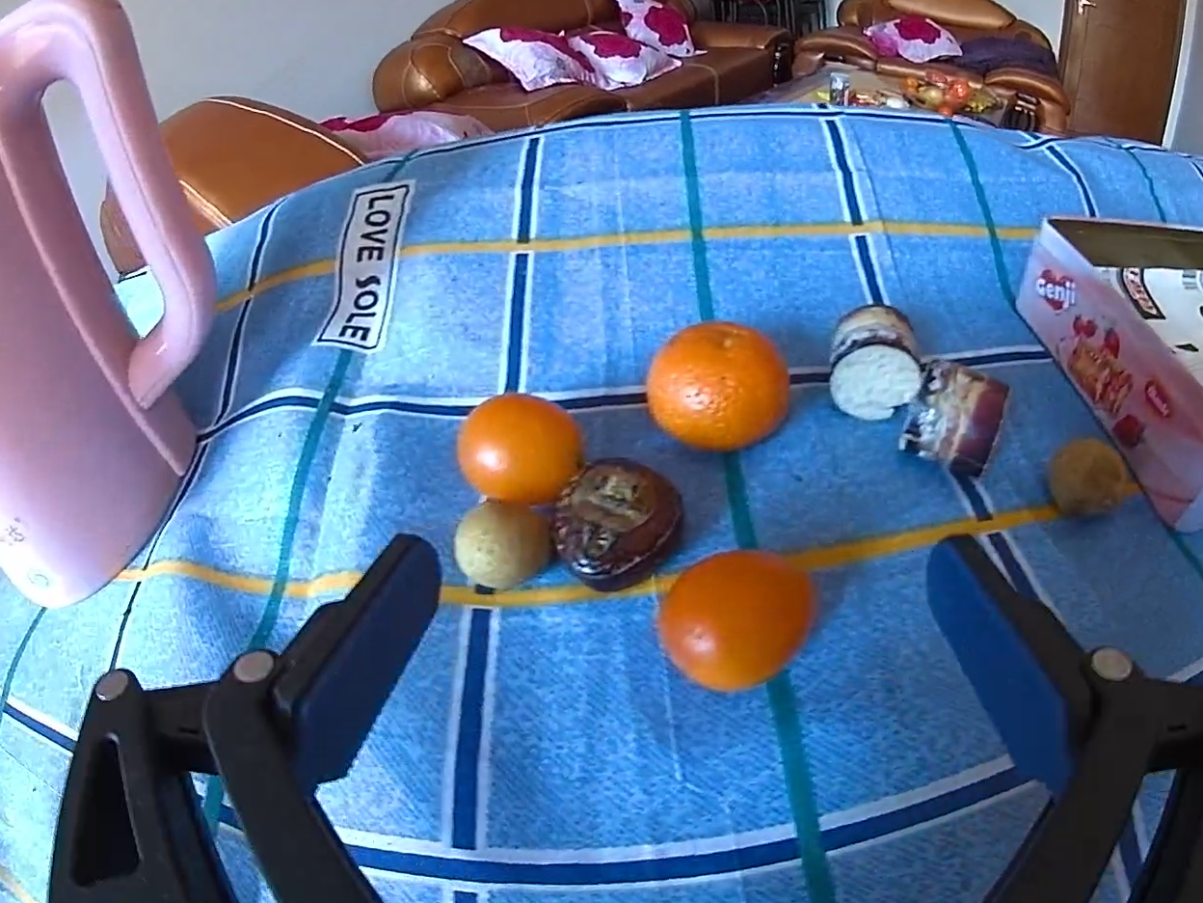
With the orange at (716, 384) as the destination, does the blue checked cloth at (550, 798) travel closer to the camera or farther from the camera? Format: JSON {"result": "farther"}
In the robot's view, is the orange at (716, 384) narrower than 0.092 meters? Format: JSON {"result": true}
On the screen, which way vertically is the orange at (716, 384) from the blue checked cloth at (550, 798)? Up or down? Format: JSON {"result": "up"}
